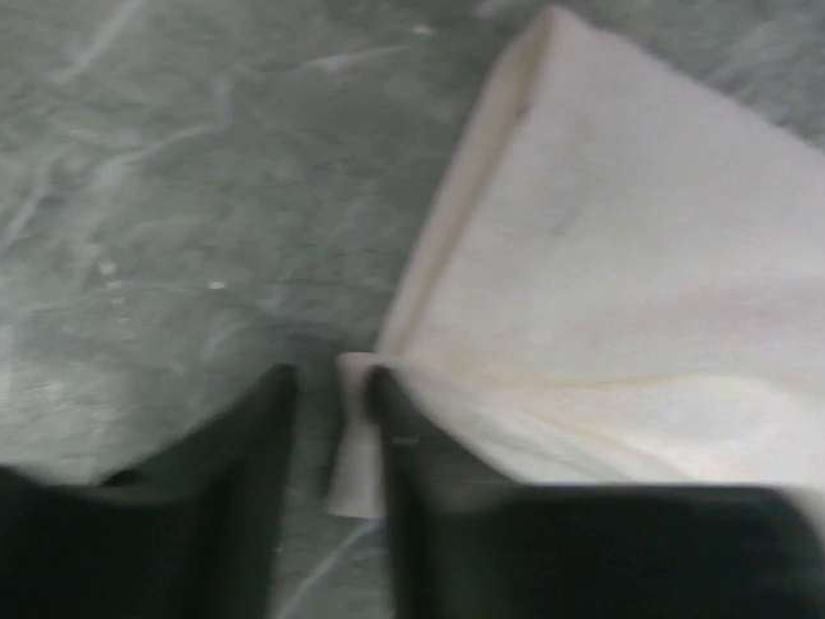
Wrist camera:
Relative to my fingers, the cloth at column 645, row 329 is on my right.
